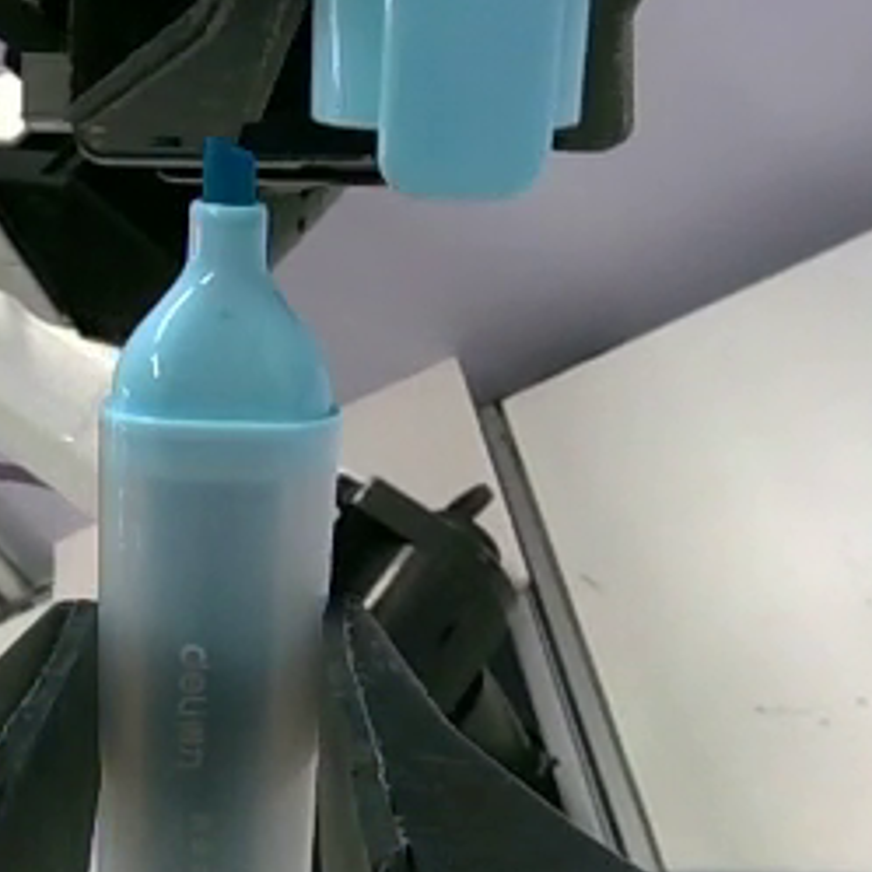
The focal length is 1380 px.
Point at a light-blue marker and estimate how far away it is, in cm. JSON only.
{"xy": [218, 436], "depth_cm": 12.9}
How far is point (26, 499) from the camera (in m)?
0.818
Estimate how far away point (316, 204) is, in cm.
35.7
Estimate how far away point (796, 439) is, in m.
0.620
